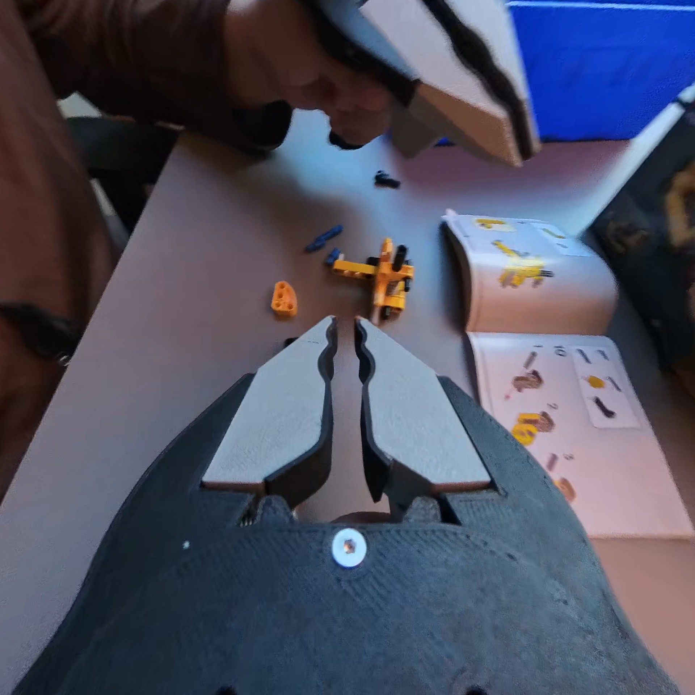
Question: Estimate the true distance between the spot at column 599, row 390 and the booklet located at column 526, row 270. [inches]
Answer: That's roughly 3.5 in.

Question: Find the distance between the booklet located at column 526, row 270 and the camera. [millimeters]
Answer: 198 mm from the camera.

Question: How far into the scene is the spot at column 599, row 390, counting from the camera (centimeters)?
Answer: Around 18.7 cm.

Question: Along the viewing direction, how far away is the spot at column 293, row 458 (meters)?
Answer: Roughly 0.068 m.

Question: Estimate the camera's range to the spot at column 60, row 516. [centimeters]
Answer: The camera is 14.2 cm from the spot at column 60, row 516.

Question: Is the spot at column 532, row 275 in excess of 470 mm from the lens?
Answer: No

